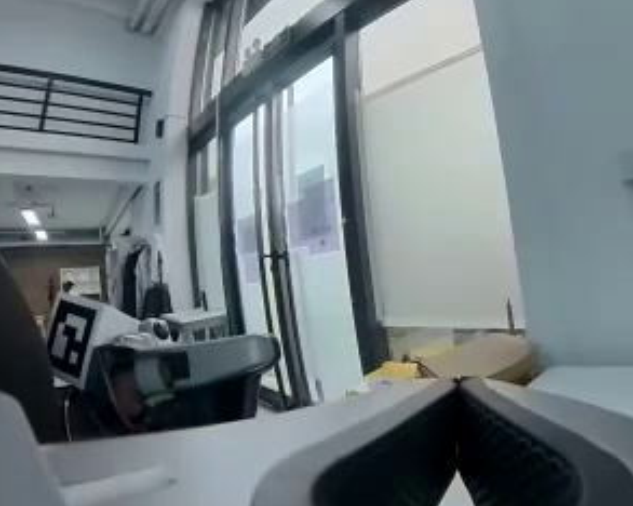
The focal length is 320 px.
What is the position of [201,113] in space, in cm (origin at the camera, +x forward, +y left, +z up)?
(347.6, 127.1, 140.4)

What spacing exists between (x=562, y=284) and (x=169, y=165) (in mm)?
3910

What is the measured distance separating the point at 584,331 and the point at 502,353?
0.24 meters

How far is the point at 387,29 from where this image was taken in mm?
1618

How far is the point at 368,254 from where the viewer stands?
174.8cm

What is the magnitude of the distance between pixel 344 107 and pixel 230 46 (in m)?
2.17

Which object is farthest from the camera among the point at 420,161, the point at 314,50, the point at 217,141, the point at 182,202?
the point at 182,202

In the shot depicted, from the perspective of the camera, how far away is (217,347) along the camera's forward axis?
0.26 m

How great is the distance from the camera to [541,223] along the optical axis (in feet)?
2.44

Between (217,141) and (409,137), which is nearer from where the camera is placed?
(409,137)

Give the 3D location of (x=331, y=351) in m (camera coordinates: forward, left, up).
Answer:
(2.106, -0.075, -0.619)

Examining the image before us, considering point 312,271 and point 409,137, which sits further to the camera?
point 312,271

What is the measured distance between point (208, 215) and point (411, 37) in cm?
255.1

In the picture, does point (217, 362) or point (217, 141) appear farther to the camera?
point (217, 141)

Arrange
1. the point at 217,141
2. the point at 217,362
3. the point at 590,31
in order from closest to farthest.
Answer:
1. the point at 217,362
2. the point at 590,31
3. the point at 217,141

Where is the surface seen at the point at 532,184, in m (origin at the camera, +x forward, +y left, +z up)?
(0.753, -0.586, 0.192)

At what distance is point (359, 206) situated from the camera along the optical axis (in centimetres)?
173.9

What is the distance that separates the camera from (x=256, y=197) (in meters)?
2.54

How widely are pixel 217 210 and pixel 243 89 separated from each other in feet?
3.60

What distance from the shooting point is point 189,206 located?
3.79 m

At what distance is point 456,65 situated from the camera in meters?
1.25

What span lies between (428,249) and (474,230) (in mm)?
257

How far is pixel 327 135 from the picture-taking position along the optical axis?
6.478 feet
